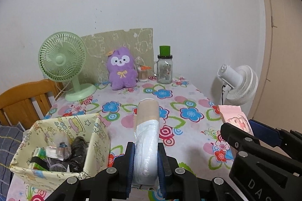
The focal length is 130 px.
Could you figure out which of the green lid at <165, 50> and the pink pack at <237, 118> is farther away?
The green lid.

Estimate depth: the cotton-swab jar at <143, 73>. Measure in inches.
About 25.0 inches.

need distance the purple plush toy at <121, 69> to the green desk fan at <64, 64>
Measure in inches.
About 10.2 inches.

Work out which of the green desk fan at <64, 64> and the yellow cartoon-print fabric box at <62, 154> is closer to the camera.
The yellow cartoon-print fabric box.

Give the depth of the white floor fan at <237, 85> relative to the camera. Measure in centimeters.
About 64.2 centimeters.

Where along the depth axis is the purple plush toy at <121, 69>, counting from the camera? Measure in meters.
About 0.570 meters.

